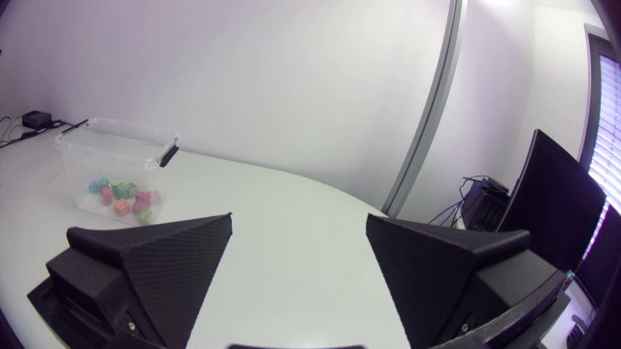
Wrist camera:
Find the difference in distance from the camera, the container @ (115, 145) versus point (212, 311). Give it in cm. Just the number.
14.1
Find the difference in distance from the camera, point (435, 163) versus point (156, 13). Give it in cm. Just the number.
47.5
Find the difference in distance from the camera, point (366, 241) versus point (343, 340). Give it in cm. Just the number.
29.4
Along the viewing direction, how far away is point (281, 29)? Give it in cm. Just the number.
66.8
camera to point (322, 72) distance pls
Give it in cm. Just the number.
75.5
Between the container @ (115, 145) and point (156, 13), what's the distance? Give it in cm. Just the number.
53.4
Not the pixel distance, the real one: how far is point (322, 72) from point (435, 163)? Give it in cm. Just the number.
75.8
